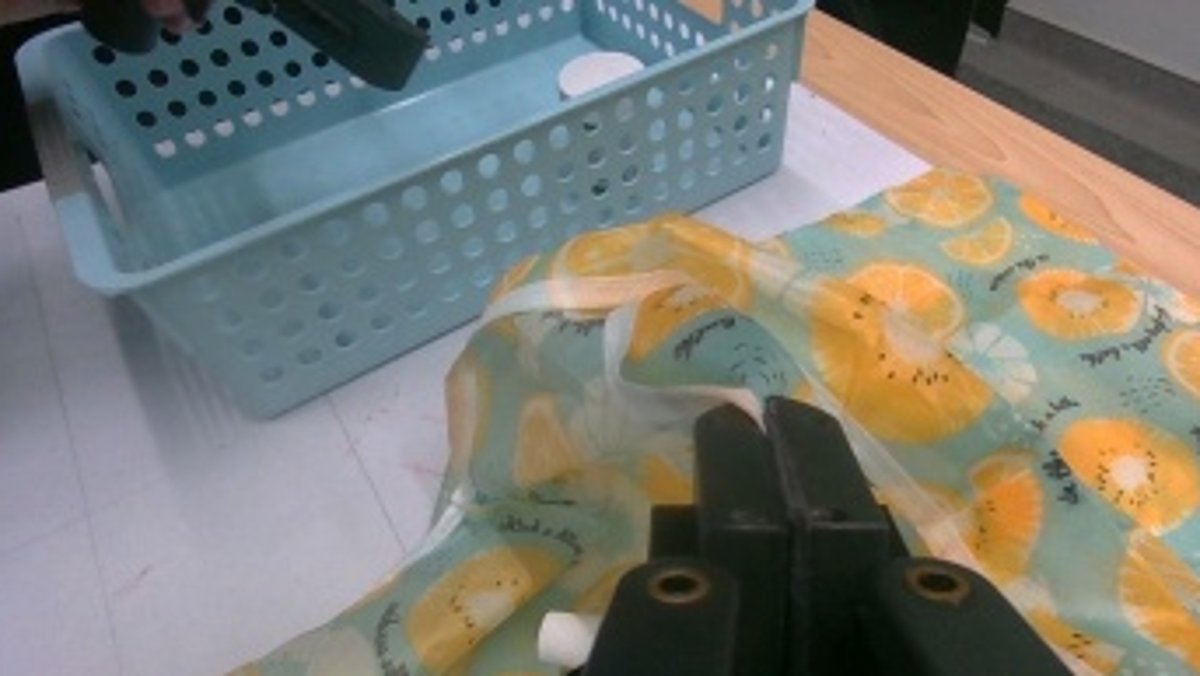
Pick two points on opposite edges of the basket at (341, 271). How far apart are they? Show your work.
True size ≈ 25.3 cm
Opposite edges: (59, 219), (724, 193)
Size in the image = √((724 - 59)² + (219 - 193)²) = 666 px
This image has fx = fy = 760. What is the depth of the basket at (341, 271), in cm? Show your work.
Distance = focal length × true size / size in the image = 760 × 25.3 / 666 = 28.9 cm
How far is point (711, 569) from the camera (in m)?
0.075
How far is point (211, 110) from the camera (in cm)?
38.1
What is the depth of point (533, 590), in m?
0.218
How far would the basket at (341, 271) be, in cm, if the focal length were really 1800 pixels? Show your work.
Distance = focal length × true size / size in the image = 1800 × 25.3 / 666 = 68.4 cm
